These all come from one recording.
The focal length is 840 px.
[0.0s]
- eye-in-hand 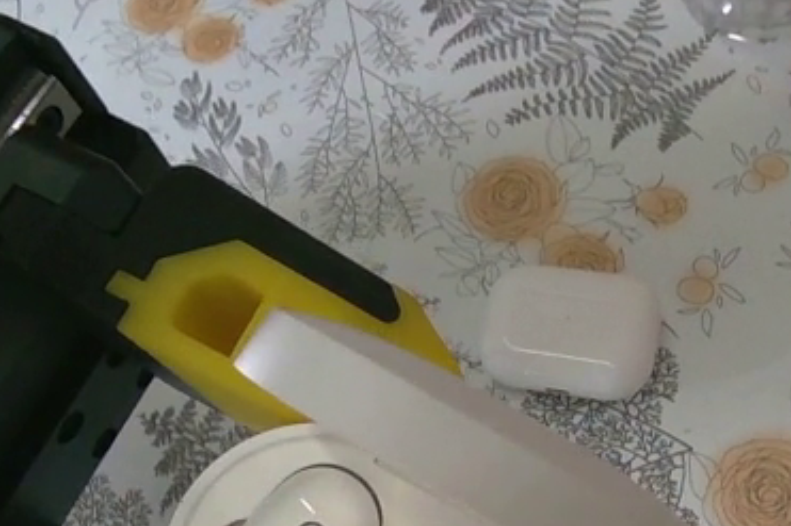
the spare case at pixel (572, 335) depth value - 27.6 cm.
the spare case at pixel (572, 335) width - 5.8 cm.
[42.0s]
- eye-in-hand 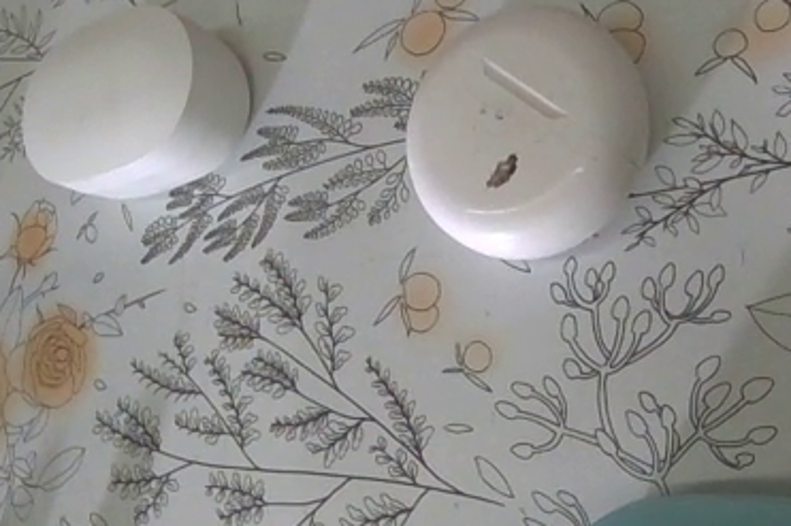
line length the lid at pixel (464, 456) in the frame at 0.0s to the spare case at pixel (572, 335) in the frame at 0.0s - 20.1 cm.
